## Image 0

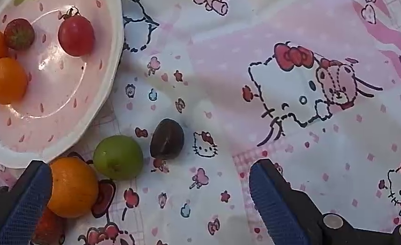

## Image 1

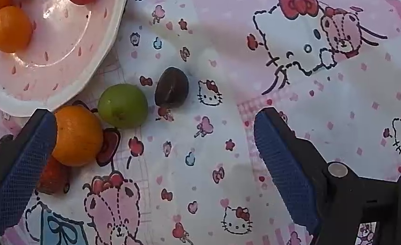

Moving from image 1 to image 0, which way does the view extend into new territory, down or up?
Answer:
up
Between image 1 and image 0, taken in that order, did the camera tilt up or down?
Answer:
up
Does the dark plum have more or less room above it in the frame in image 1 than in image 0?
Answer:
less
